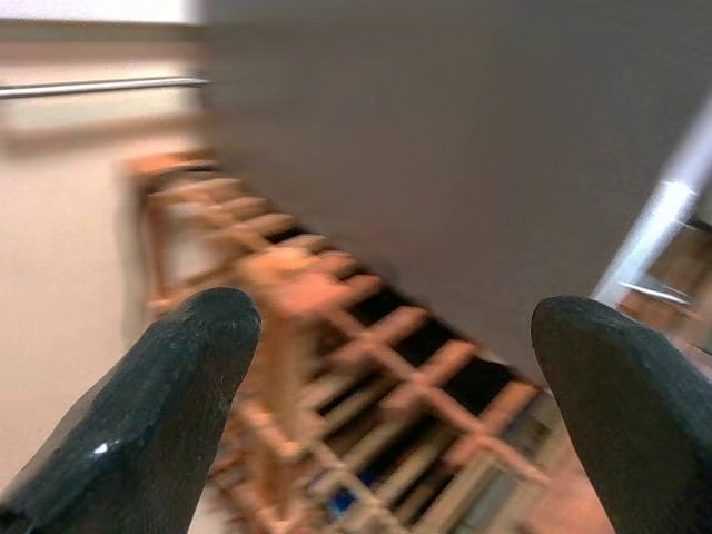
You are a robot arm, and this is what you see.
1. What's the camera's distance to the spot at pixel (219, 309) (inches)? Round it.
I'd estimate 3 inches.
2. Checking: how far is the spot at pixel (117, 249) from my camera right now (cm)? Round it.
It's about 51 centimetres away.
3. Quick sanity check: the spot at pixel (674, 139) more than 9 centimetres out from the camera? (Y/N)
Y.
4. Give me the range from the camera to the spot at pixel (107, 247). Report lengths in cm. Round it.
50 centimetres from the camera.
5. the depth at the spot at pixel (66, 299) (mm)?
Close to 500 millimetres.
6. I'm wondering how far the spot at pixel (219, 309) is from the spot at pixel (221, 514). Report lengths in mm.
I get 840 millimetres.
